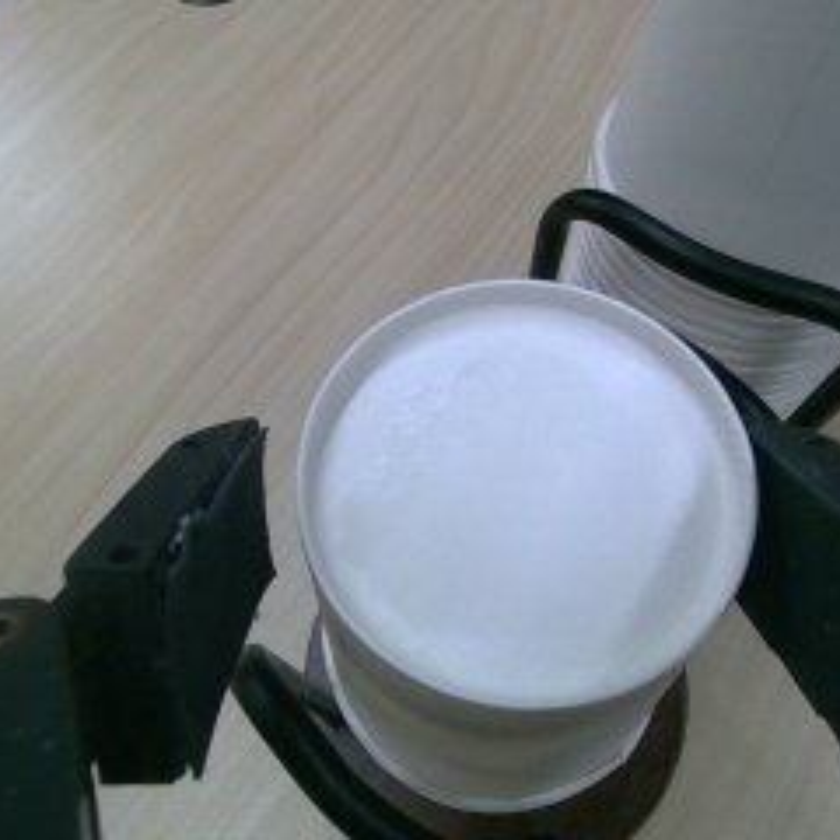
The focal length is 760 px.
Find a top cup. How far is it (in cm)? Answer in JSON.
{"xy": [530, 540], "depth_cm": 7.8}
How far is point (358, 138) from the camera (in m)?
0.32
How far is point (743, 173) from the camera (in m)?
0.13
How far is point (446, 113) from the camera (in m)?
0.33
